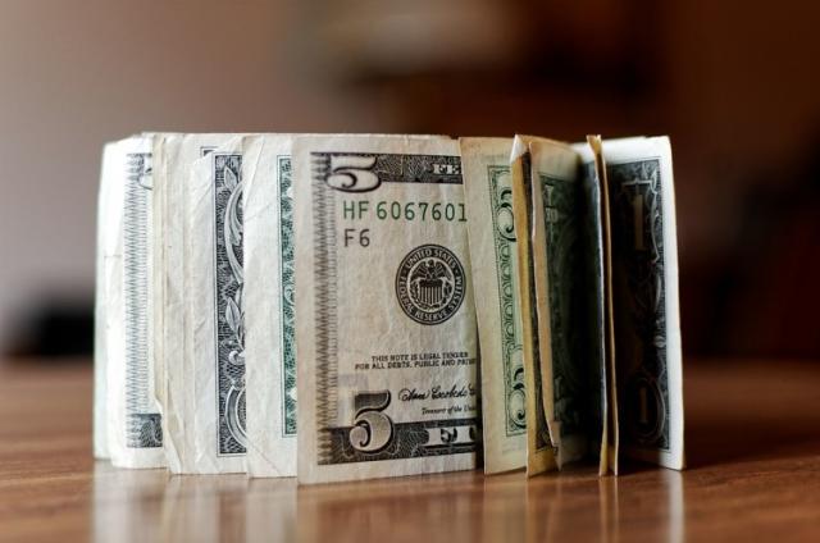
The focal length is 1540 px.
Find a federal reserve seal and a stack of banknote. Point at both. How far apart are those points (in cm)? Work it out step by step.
Federal reserve seal: pixel (429, 284), depth ≈ 30.8 cm
Stack of banknote: pixel (387, 307), depth ≈ 30.5 cm
Difference across the image ≈ 1.0 cm
Depth difference = 30.8 - 30.5 = 0.3 cm
Straight-line distance = sqrt(difference across the image^2 + depth difference^2) = sqrt(1.0^2 + 0.3^2) = 1.0 cm
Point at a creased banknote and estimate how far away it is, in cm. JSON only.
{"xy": [383, 310], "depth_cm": 30.4}
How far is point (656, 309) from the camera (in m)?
0.313
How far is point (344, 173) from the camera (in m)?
0.305
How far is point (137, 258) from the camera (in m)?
0.317
